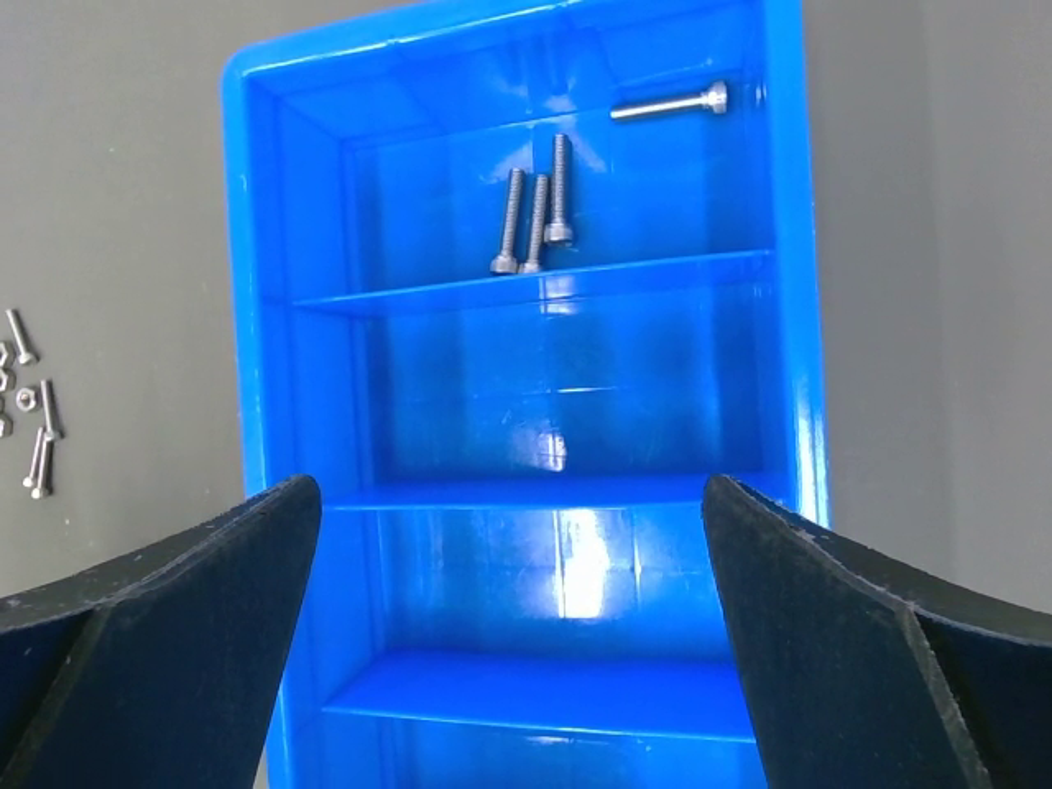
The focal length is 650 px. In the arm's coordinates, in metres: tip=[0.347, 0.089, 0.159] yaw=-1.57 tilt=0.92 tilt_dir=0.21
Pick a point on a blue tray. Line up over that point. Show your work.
Blue tray: at (513, 439)
Spot straight below the gripper: (598, 453)
Gap right in the picture ≈ -0.039 m
Gap up in the picture ≈ 0.005 m
Picture right, in the arm's axes = (cos(yaw), sin(yaw)) = (cos(-1.57), sin(-1.57)) = (0.001, -1.000)
Picture up, in the arm's axes = (-sin(yaw), cos(yaw)) = (1.000, 0.001)
Move = gap right × picture right + gap up × picture up = -0.039 × (0.001, -1.000) + 0.005 × (1.000, 0.001) = (0.005, 0.039) m
New position = tip + move = (0.347, 0.089) + (0.005, 0.039) = (0.352, 0.128) m
Distance to move = √(0.005² + 0.039²) = 0.039 m
Lined up already (within 0.02 m)? 0.039 ≥ 0.02, so no
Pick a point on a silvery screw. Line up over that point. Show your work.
Silvery screw: at (516, 179)
Spot straight below the gripper: (598, 453)
Gap right in the picture ≈ -0.036 m
Gap up in the picture ≈ 0.120 m
Picture right, in the arm's axes = (cos(yaw), sin(yaw)) = (cos(-1.57), sin(-1.57)) = (0.001, -1.000)
Picture up, in the arm's axes = (-sin(yaw), cos(yaw)) = (1.000, 0.001)
Move = gap right × picture right + gap up × picture up = -0.036 × (0.001, -1.000) + 0.120 × (1.000, 0.001) = (0.120, 0.036) m
New position = tip + move = (0.347, 0.089) + (0.120, 0.036) = (0.467, 0.125) m
Distance to move = √(0.120² + 0.036²) = 0.125 m
Lined up already (within 0.02 m)? 0.125 ≥ 0.02, so no
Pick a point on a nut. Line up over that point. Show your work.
Nut: at (27, 401)
Spot straight below the gripper: (598, 453)
Gap right in the picture ≈ -0.336 m
Gap up in the picture ≈ 0.021 m
Picture right, in the arm's axes = (cos(yaw), sin(yaw)) = (cos(-1.57), sin(-1.57)) = (0.001, -1.000)
Picture up, in the arm's axes = (-sin(yaw), cos(yaw)) = (1.000, 0.001)
Move = gap right × picture right + gap up × picture up = -0.336 × (0.001, -1.000) + 0.021 × (1.000, 0.001) = (0.021, 0.336) m
New position = tip + move = (0.347, 0.089) + (0.021, 0.336) = (0.368, 0.425) m
Distance to move = √(0.021² + 0.336²) = 0.337 m
Lined up already (within 0.02 m)? 0.337 ≥ 0.02, so no
